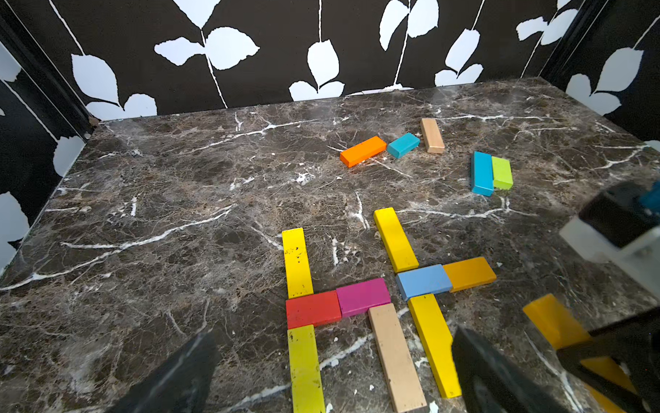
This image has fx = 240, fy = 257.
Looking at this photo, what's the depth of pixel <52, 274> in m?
0.311 m.

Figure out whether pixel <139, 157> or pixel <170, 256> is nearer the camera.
Pixel <170, 256>.

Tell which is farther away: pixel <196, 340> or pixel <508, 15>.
Pixel <508, 15>.

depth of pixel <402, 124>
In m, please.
0.529 m.

